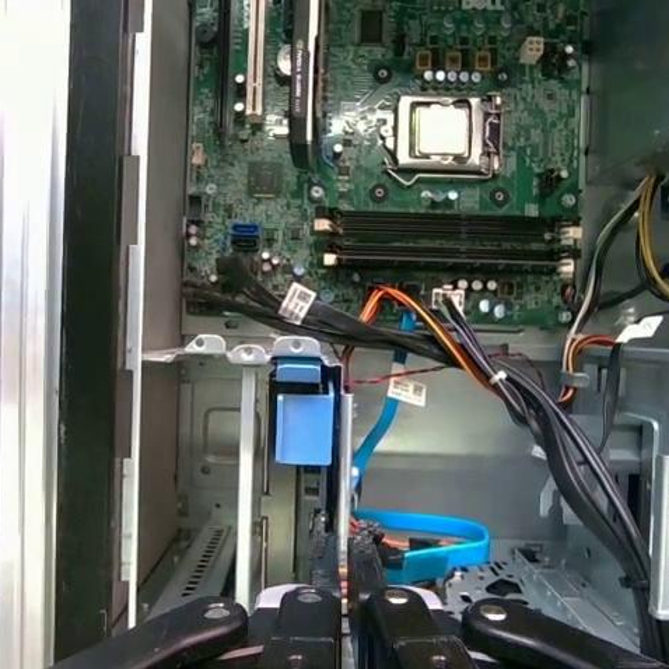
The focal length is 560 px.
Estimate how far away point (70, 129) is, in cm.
19.0
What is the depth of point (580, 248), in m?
0.348
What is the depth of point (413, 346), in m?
0.290
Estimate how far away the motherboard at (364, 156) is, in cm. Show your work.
Real span ≈ 24.2 cm
Opposite edges: (190, 152), (579, 163)
Span in the image = √((579 − 190)² + (163 − 152)²) = 389 px
Depth = focal length × real span ÷ span in the image = 560 × 24.2 ÷ 389 = 34.8 cm
